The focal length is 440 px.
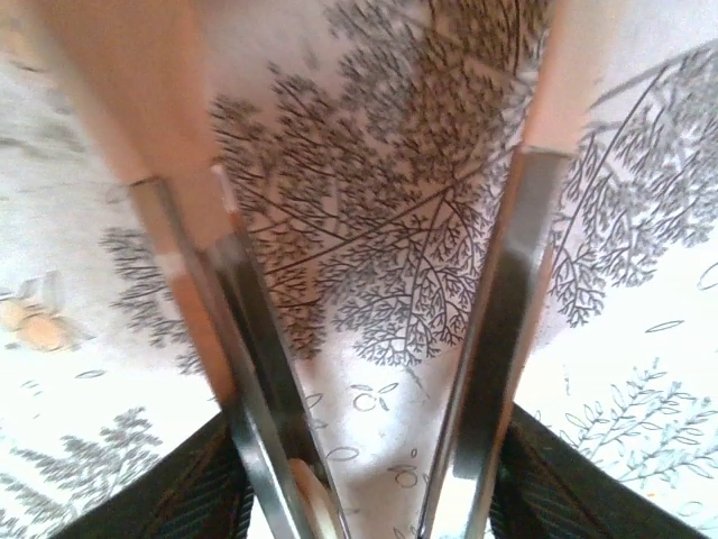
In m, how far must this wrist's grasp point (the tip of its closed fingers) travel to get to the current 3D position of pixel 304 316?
0.03

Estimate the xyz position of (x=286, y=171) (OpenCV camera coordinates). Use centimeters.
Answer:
(-1.5, -2.0, 8.6)

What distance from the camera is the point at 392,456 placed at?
4.52 inches

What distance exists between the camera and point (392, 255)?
93 mm

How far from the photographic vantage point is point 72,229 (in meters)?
0.09

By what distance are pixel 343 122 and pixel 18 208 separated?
0.07 m

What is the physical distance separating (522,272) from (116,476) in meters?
0.12

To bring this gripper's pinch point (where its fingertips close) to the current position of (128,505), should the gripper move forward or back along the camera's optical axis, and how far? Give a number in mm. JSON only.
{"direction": "back", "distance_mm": 41}

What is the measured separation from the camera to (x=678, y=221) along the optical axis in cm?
9.0

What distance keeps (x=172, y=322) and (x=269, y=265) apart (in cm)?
2.7

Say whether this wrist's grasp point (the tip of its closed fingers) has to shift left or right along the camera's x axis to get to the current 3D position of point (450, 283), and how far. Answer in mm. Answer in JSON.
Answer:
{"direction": "right", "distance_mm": 18}

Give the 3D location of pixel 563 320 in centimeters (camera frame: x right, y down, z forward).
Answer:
(4.6, 1.1, 9.9)

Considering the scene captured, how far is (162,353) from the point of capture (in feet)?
0.34

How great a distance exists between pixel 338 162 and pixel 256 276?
0.095 feet

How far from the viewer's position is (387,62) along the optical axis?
7.8 centimetres

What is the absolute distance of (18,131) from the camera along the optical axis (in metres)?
0.08

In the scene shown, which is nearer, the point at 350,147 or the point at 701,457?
the point at 350,147

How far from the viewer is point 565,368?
104 millimetres

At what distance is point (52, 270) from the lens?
9.4 cm

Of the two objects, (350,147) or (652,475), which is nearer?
(350,147)

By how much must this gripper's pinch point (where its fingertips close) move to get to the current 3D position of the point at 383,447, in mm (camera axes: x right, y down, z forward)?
(4, 13, 18)

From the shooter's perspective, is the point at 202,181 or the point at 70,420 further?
the point at 70,420

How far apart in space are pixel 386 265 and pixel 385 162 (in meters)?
0.02

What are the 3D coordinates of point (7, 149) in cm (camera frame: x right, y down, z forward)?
(-6.9, -2.4, 8.4)

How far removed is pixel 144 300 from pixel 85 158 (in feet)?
0.10
